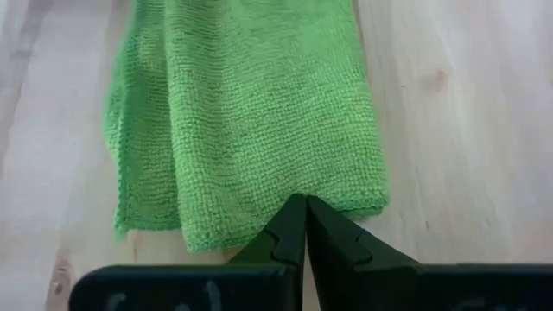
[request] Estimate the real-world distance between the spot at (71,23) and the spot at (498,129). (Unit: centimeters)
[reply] 21.1 cm
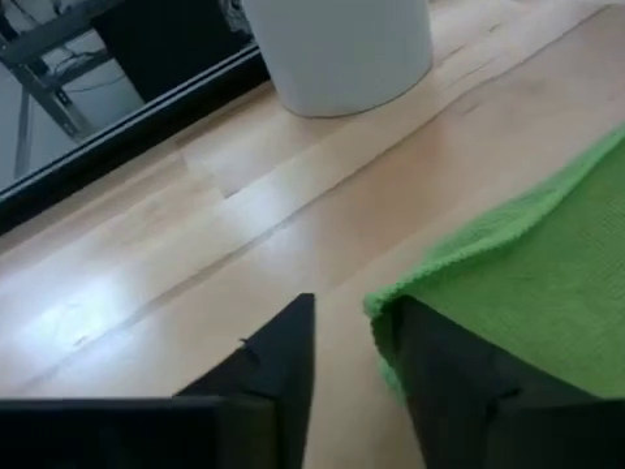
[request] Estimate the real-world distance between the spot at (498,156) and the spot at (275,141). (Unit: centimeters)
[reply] 12.3 cm
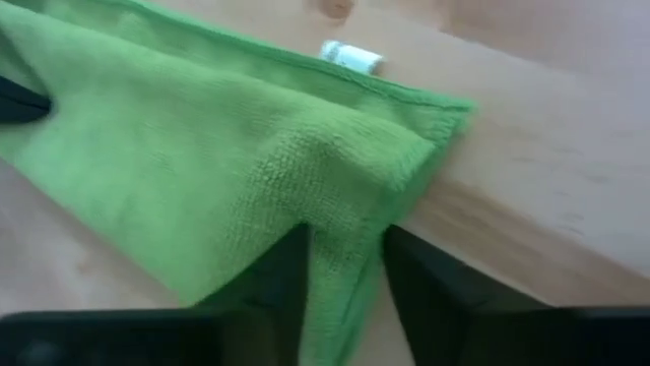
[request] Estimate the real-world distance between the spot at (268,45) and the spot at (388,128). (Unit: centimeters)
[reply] 6.3 cm
